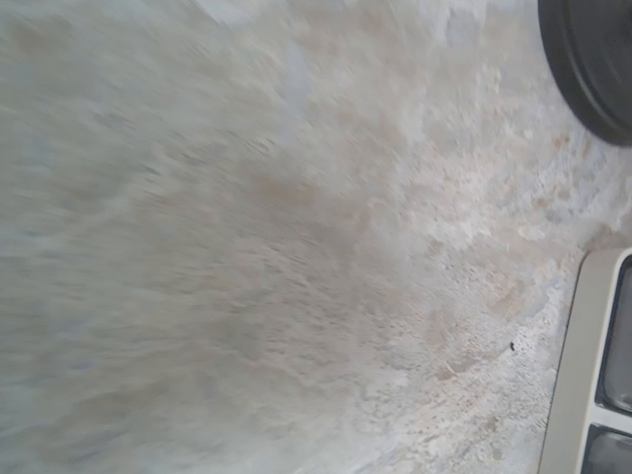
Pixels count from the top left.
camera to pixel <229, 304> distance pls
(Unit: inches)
5.0 in
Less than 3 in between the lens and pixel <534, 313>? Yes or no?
no
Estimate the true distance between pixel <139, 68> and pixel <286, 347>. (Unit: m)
0.090 m
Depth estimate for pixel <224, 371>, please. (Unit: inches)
4.9 in
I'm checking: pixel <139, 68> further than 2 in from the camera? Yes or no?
yes
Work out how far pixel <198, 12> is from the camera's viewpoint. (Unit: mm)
136 mm
